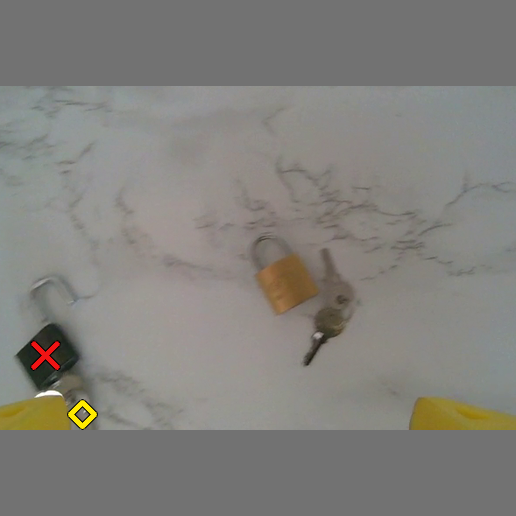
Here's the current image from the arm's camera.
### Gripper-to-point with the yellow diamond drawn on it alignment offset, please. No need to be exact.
left: 0.09 meters, then down: 0.09 meters

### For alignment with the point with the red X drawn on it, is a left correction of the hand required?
yes

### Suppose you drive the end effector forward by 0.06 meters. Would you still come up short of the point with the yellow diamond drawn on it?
yes

